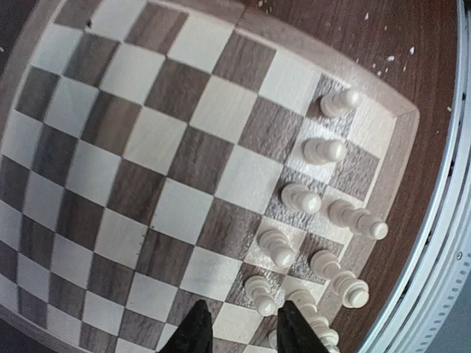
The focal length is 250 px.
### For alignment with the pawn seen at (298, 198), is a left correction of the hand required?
No.

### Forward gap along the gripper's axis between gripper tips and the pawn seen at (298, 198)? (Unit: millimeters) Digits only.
42

